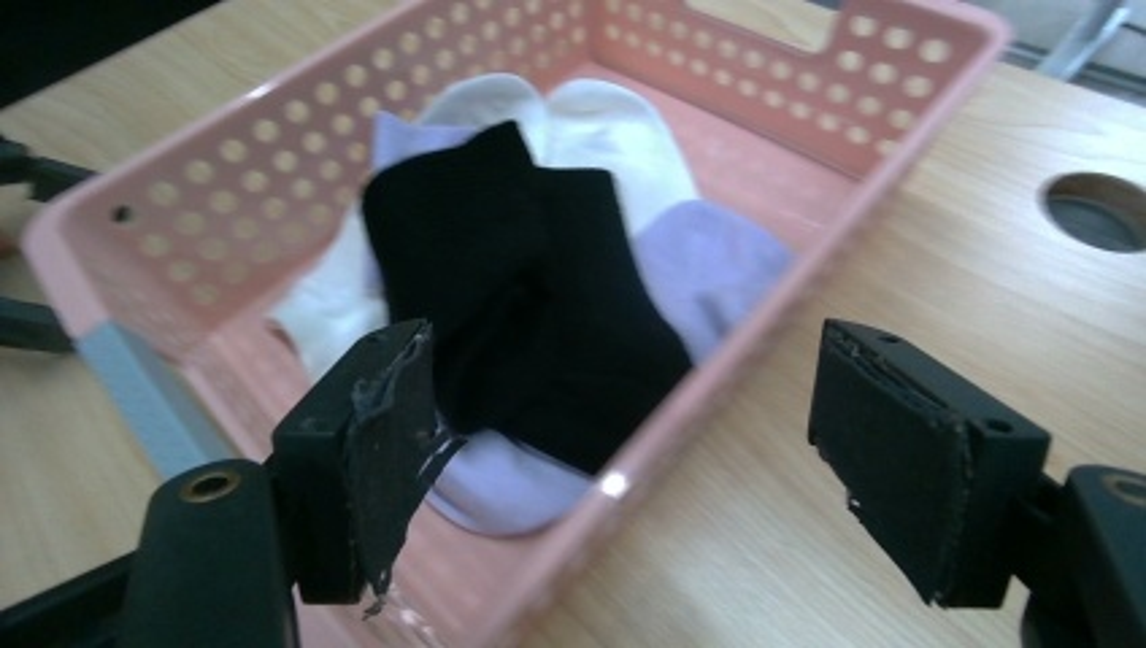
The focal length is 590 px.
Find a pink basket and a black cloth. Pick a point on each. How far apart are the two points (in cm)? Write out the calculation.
Pink basket: at (174, 247), depth ≈ 23.2 cm
Black cloth: at (498, 241), depth ≈ 20.8 cm
Difference across the image ≈ 13.2 cm
Depth difference = 23.2 - 20.8 = 2.4 cm
Straight-line distance = √(difference across the image² + depth difference²) = √(13.2² + 2.4²) = 13.4 cm
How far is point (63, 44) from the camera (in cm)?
97.8
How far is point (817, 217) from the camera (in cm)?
27.3
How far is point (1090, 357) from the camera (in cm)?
22.5
